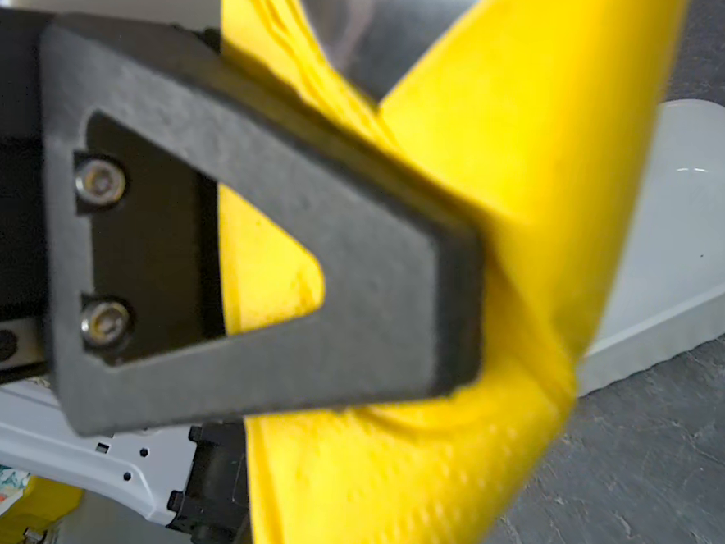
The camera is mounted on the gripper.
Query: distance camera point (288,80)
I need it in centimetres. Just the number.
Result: 6.7
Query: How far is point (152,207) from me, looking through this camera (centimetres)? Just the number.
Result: 8.8
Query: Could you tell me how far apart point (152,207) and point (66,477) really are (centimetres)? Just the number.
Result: 39.0
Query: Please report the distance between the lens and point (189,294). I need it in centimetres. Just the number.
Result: 9.5
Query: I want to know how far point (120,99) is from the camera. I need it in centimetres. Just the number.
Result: 7.4
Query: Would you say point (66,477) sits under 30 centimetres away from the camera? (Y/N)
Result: N
